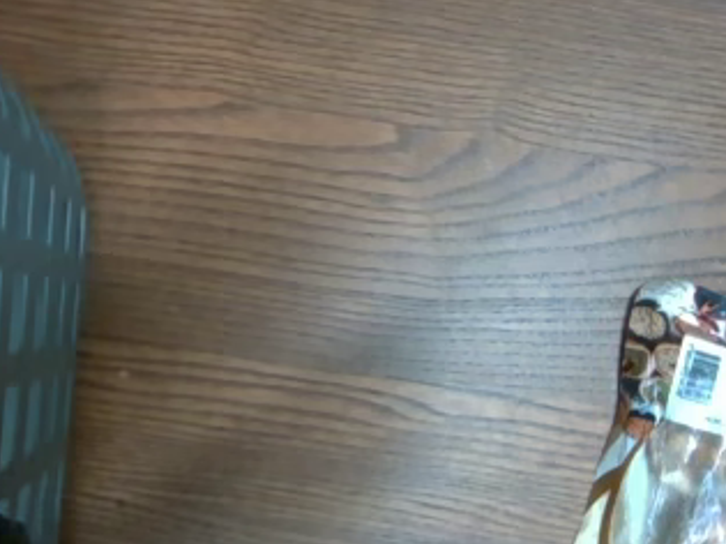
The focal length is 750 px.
**Question:** depth from camera for pixel (614, 404)
Give it in cm.
**Answer:** Approximately 35.7cm

**Question:** So how far away from us is pixel (91, 210) in this picture (cm)?
**Answer:** Approximately 36.1cm

**Question:** Between pixel (233, 538) and pixel (420, 293), what's the distance (cm)?
**Answer:** Approximately 14.5cm

**Question:** need distance pixel (614, 404) to pixel (160, 233)
Give it in cm.
**Answer:** Approximately 23.3cm

**Question:** From pixel (568, 533), how far is pixel (676, 356) (cm)?
**Answer:** Approximately 9.9cm

